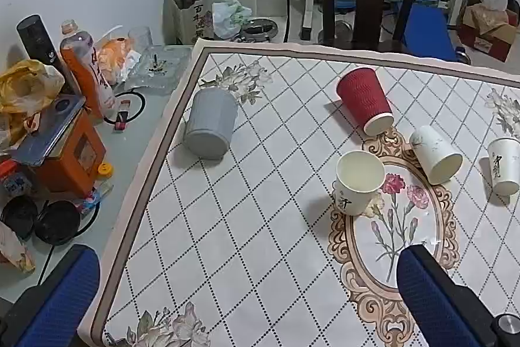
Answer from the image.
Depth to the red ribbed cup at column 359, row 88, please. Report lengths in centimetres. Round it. Looks like 63cm.
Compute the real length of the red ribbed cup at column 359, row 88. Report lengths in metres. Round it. I'd put the red ribbed cup at column 359, row 88 at 0.13m.
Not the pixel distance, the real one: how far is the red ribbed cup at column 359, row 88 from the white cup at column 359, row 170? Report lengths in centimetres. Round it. That's roughly 20cm.
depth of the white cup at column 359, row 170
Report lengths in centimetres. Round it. It's 50cm away.
